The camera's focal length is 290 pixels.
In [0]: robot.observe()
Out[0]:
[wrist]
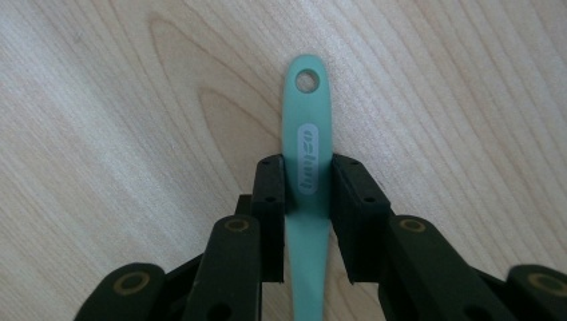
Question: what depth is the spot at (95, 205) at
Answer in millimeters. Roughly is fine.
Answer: 110

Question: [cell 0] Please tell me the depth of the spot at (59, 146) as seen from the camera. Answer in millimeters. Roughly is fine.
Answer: 105

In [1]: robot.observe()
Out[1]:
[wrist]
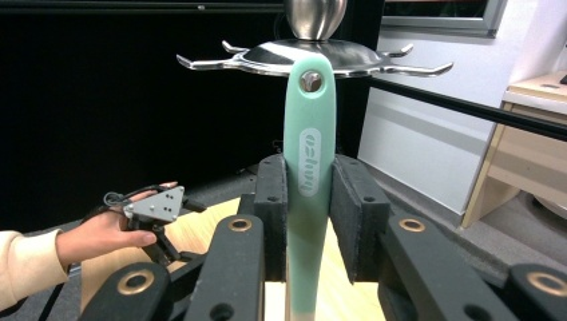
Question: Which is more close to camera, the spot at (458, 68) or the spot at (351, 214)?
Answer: spot at (351, 214)

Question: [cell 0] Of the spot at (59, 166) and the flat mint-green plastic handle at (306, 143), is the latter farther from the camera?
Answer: No.

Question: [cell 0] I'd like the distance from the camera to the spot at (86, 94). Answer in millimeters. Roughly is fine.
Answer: 101

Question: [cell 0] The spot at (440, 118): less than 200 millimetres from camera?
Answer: Yes.

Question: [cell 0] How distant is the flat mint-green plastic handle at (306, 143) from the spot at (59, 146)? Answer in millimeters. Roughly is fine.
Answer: 91

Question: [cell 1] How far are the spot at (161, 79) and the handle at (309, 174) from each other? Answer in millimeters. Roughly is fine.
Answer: 1384

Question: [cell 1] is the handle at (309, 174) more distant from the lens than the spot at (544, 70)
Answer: No.

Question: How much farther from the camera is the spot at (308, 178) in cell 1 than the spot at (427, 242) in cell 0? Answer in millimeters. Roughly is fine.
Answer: 39

